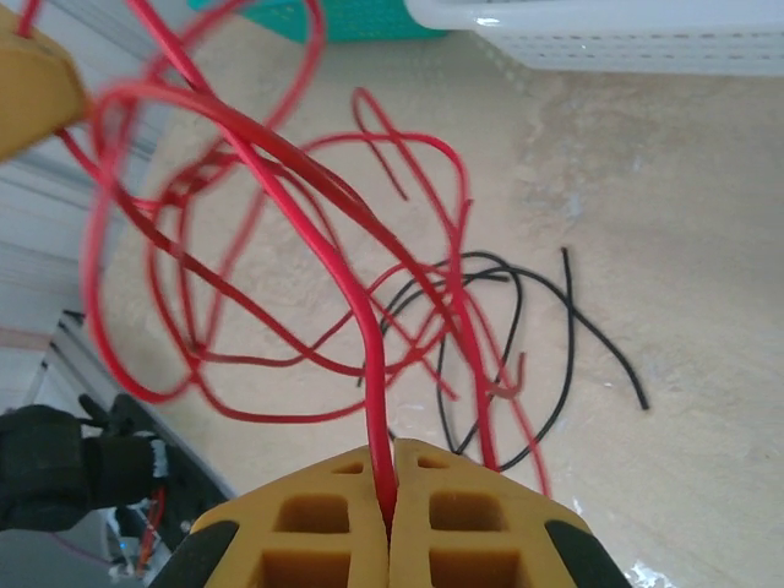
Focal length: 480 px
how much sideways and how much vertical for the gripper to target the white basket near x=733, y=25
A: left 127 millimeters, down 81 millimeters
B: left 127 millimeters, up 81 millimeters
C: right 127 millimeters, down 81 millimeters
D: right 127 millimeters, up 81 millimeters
D

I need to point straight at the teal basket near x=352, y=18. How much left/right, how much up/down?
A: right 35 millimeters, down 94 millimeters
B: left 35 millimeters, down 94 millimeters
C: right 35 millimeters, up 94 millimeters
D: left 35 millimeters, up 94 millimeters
D

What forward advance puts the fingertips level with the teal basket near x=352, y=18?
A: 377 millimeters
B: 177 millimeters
A

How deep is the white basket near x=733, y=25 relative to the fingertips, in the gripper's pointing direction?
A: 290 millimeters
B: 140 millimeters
B

